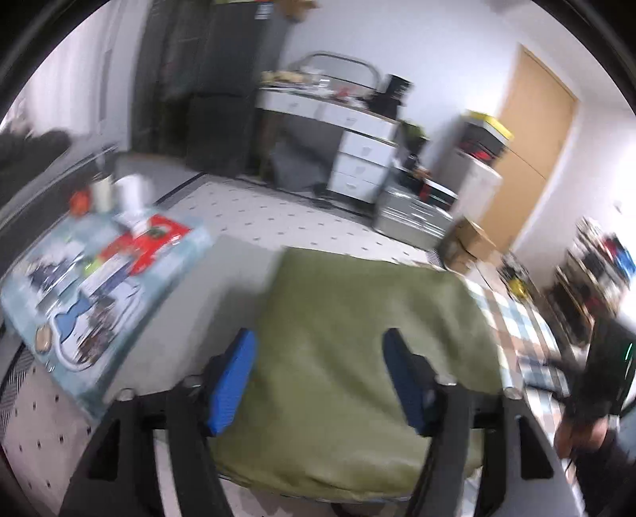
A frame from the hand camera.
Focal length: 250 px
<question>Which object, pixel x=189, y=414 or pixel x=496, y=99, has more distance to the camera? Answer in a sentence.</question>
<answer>In this photo, of pixel x=189, y=414 and pixel x=496, y=99, the more distant one is pixel x=496, y=99.</answer>
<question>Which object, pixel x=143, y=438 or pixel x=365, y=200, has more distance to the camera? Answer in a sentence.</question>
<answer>In this photo, of pixel x=143, y=438 and pixel x=365, y=200, the more distant one is pixel x=365, y=200.</answer>
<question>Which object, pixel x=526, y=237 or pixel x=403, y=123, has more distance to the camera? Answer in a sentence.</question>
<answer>In this photo, of pixel x=526, y=237 and pixel x=403, y=123, the more distant one is pixel x=526, y=237.</answer>
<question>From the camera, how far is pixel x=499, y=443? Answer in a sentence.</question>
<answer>The camera's distance to pixel x=499, y=443 comes out to 46 mm.</answer>
